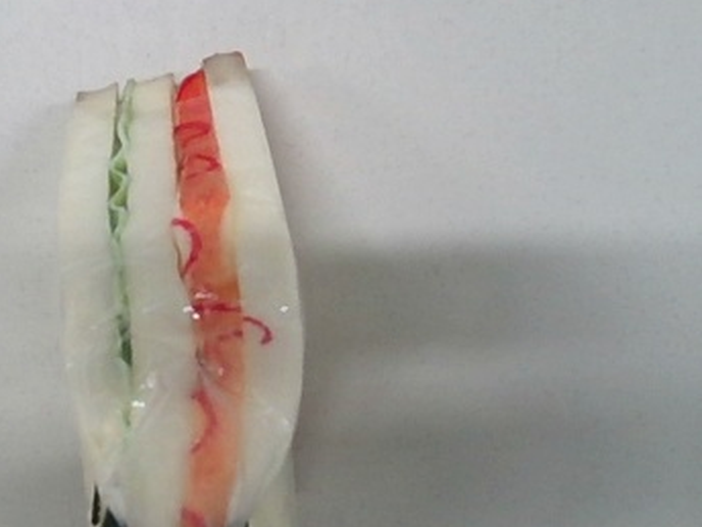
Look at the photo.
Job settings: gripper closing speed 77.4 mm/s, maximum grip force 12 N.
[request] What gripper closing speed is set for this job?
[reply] 77.4 mm/s
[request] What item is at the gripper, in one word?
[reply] Sandwich
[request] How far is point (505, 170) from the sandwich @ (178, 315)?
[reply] 5.1 in
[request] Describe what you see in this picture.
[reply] A sandwich-like item with white layers, a thin green layer and a red-orange layer stands out on the left, covered in shiny clear wrap with red curved marks on it. The background is a plain light grey surface, with a soft shadow to the right. Small dark shapes show at the bottom edge of the picture.
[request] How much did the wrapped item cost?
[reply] Can't tell from the photo.
